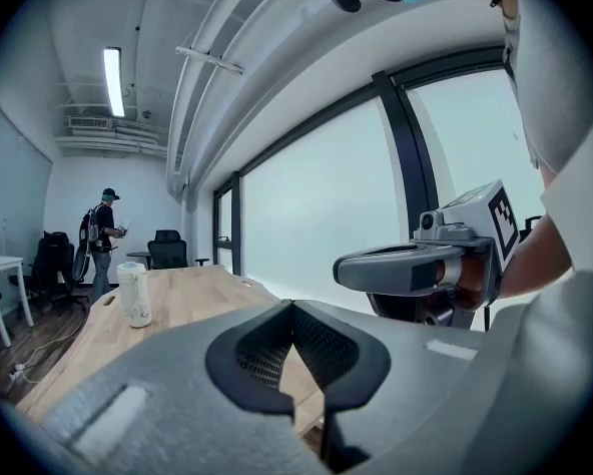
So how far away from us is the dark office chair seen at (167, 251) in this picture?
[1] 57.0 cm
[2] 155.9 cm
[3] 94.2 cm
2
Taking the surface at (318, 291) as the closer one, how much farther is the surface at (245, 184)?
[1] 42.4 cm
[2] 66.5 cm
2
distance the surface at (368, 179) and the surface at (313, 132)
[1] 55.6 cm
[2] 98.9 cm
1
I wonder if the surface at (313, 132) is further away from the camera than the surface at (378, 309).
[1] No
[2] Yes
2
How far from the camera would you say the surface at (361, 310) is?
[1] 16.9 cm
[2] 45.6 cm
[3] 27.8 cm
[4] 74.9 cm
4
